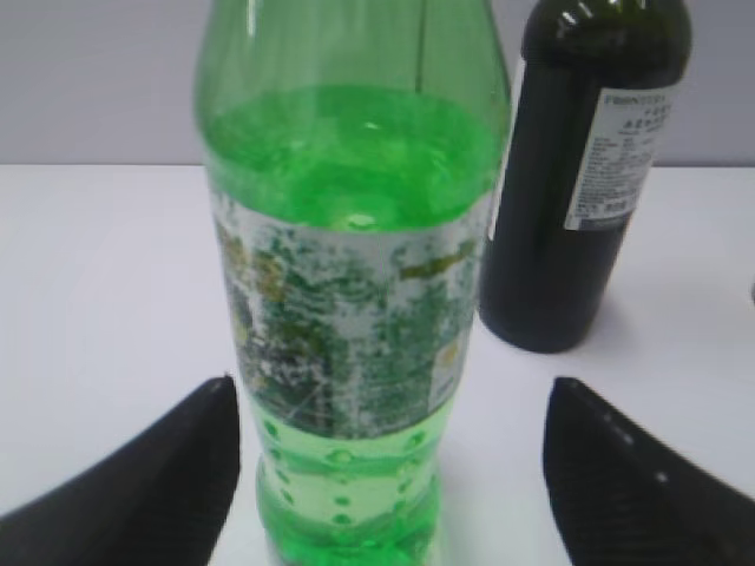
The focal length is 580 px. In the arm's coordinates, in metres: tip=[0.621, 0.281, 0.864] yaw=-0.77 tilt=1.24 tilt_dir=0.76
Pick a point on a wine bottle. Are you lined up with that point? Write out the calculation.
Wine bottle: at (602, 67)
Going straight down, the gripper lands: below the image
Error right in the image ≈ 0.068 m
Error up in the image ≈ 0.124 m
Image right, in the arm's axes = (cos(yaw), sin(yaw)) = (cos(-0.77), sin(-0.77)) = (0.718, -0.696)
Image up, in the arm's axes = (-sin(yaw), cos(yaw)) = (0.696, 0.718)
Move = error right × image right + error up × image up = 0.068 × (0.718, -0.696) + 0.124 × (0.696, 0.718) = (0.135, 0.042) m
Target = tip + move = (0.621, 0.281) + (0.135, 0.042) = (0.756, 0.323) m
Length of the move = √(0.135² + 0.042²) = 0.141 m
Lined up (within 0.02 m)? 0.141 ≥ 0.02, so no
